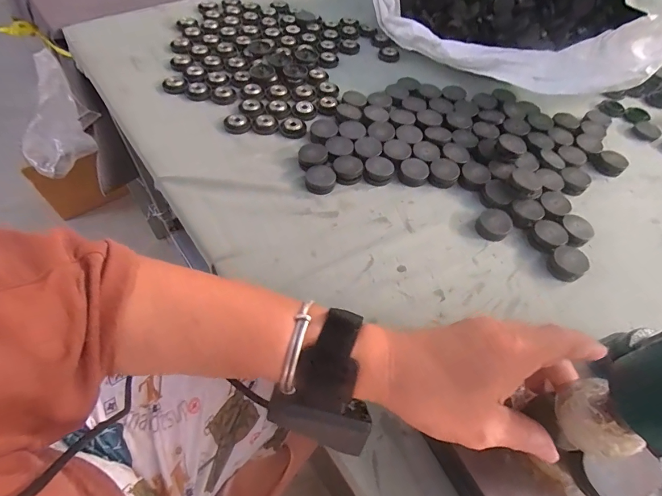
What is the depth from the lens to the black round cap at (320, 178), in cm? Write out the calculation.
Edges: (304, 179), (336, 179)
Physical span across the line of sight ≈ 3.5 cm
Apparent span = 336 - 304 = 32 px
Focal length ≈ 370 px
Distance = focal length * physical span / apparent span = 370 * 3.5 / 32 = 40.5 cm
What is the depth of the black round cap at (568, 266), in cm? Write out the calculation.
Edges: (546, 264), (590, 264)
Physical span across the line of sight ≈ 4.3 cm
Apparent span = 590 - 546 = 44 px
Distance = focal length * physical span / apparent span = 370 * 4.3 / 44 = 36.2 cm
